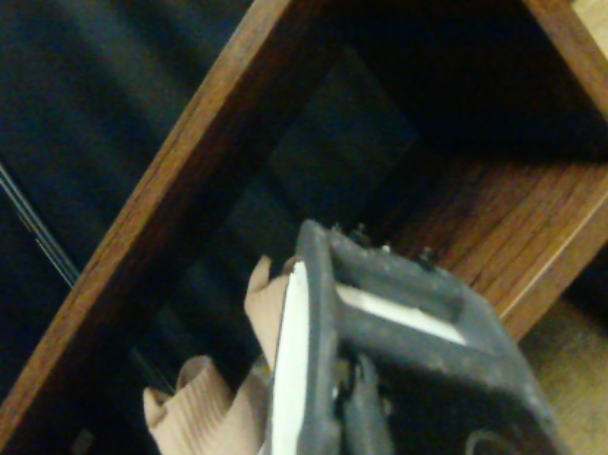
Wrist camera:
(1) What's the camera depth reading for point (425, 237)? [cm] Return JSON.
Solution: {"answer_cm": 26.9}
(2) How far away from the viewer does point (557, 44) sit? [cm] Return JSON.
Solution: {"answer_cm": 13.2}
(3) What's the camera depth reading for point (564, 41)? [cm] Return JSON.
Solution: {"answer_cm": 13.2}
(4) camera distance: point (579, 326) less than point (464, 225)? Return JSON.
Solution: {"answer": false}
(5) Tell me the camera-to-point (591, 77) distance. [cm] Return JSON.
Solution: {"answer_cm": 13.5}
